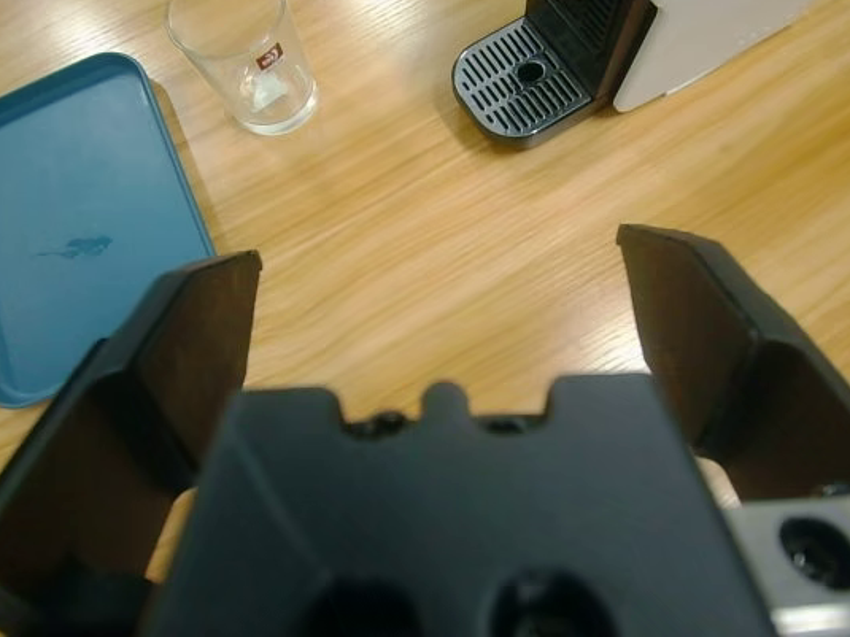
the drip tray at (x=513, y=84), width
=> Approx. 0.072 meters.
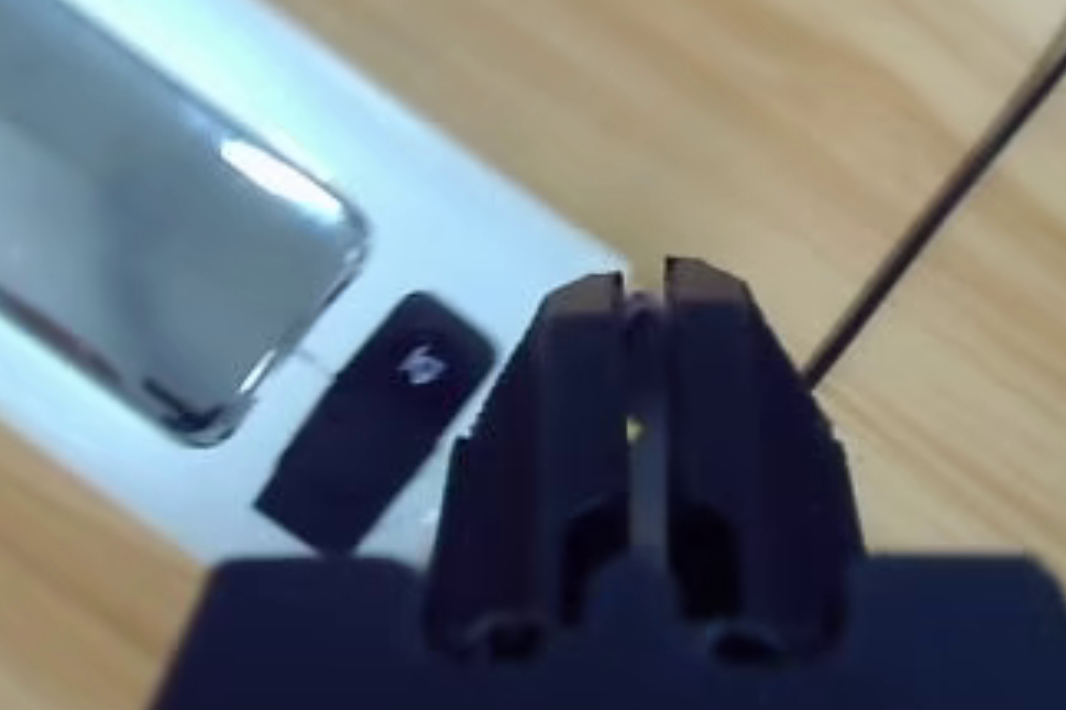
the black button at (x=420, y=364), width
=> Approx. 0.020 meters.
